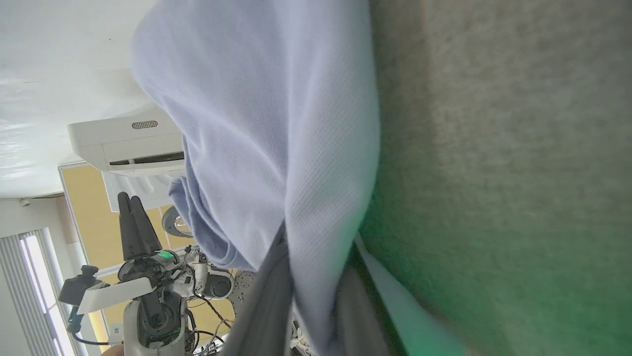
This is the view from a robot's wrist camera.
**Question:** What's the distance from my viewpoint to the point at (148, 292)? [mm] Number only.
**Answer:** 264

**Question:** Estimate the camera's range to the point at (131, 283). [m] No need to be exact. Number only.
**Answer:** 0.26

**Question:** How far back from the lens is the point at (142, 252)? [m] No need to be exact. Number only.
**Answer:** 0.28

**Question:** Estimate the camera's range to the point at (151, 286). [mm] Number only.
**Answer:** 268

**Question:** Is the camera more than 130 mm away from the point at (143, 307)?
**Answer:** yes

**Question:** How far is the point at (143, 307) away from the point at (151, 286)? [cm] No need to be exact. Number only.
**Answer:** 3

